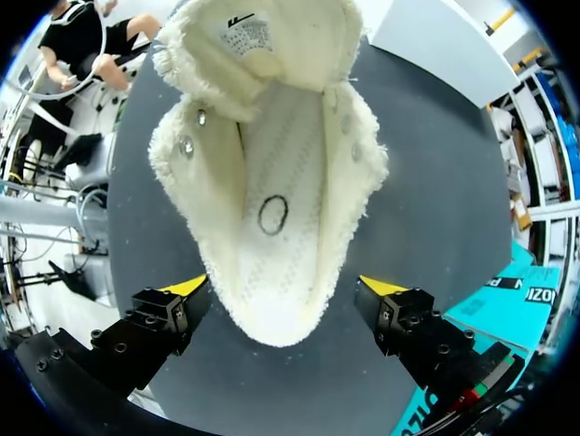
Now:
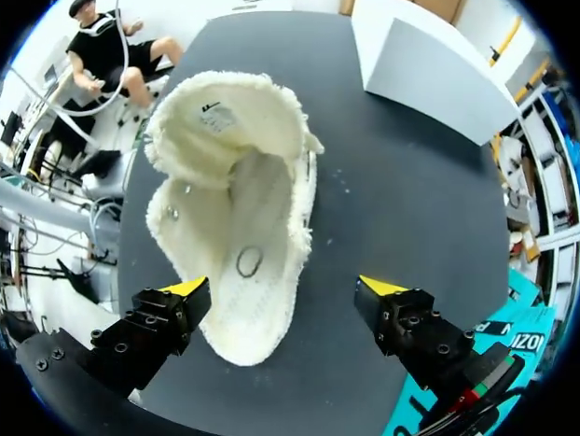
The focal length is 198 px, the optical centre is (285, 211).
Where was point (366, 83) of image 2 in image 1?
[372, 37]
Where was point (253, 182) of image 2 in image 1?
[267, 126]
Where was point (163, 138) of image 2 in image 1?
[182, 44]
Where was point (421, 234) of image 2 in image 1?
[440, 185]
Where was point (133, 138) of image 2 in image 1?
[113, 122]
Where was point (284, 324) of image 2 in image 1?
[332, 284]
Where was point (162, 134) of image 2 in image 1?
[182, 39]
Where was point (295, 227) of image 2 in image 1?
[369, 143]
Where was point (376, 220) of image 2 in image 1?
[399, 168]
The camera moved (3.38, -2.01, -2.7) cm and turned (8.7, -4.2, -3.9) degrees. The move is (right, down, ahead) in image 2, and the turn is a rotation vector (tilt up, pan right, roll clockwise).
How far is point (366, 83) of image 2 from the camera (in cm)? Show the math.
Same point in image 1: (372, 37)
Lens distortion: too large to triangulate
Depth by eye ≈ 23.7 cm
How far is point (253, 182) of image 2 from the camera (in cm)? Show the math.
Same point in image 1: (267, 126)
Lens distortion: too large to triangulate
Depth by eye ≈ 19.8 cm
